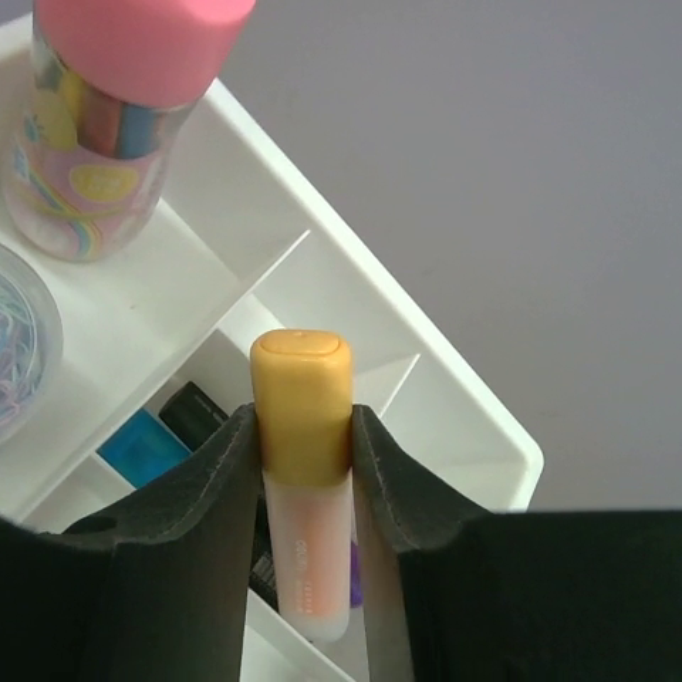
[request] In this picture, the pink-capped bottle at pixel (118, 128) is left of the gripper or right?
[reply] left
[request] Distance from the end of the fingers to the black highlighter at pixel (193, 412), please. I need it in inches. Number only.
[reply] 2.5
[request] Give the straight-line distance between the orange-capped highlighter at pixel (303, 485) and the tool tip. I need it in inches. Number only.
[reply] 0.7
[request] How far is the pink-capped bottle at pixel (118, 128) beyond where the jaws currently end, along the gripper axis, in inches? Number only.
[reply] 2.0
